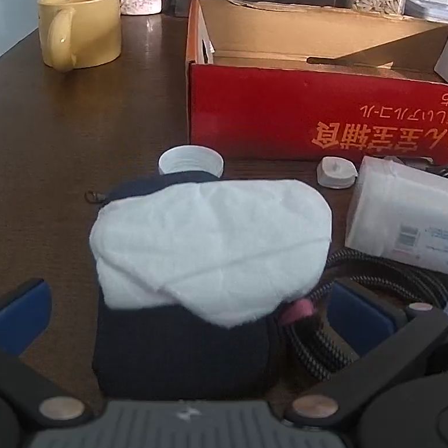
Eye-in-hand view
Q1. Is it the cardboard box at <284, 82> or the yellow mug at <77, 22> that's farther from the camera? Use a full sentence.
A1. Between the cardboard box at <284, 82> and the yellow mug at <77, 22>, the one lying at greater depth is the yellow mug.

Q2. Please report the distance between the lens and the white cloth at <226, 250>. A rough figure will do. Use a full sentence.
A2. The distance between the camera and the white cloth at <226, 250> comes out to 7 inches.

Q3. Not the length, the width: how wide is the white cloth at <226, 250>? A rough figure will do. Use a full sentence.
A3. The physical width of the white cloth at <226, 250> comes out to 4 inches.

